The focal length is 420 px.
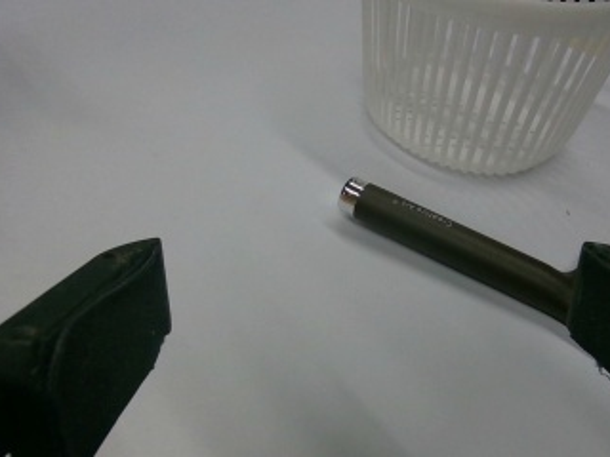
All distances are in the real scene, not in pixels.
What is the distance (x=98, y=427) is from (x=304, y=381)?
0.105 metres

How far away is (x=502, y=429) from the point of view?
0.143 m

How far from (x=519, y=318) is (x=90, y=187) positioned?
9.05 inches

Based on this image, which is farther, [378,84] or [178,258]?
[378,84]

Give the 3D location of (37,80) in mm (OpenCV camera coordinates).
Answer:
(-197, -109, 318)

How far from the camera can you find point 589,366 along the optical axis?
0.504ft

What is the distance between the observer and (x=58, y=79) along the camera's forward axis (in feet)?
1.044

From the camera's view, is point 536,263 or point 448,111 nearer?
point 536,263

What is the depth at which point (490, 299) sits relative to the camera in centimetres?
17.6

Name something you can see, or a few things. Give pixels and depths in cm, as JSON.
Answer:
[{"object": "handle", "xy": [445, 237], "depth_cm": 17.8}, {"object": "basket", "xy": [490, 86], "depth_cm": 17.5}]

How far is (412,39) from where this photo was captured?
18.6cm

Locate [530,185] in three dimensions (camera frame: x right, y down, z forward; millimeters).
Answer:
(123, -23, 217)

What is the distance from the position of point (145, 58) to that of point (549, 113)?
29.1 centimetres

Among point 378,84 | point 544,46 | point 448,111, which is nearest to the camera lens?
point 544,46

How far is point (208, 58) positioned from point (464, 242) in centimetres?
25.0

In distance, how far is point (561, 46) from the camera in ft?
0.512

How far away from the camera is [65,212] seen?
0.748 ft

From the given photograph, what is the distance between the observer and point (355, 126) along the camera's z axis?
0.851 ft
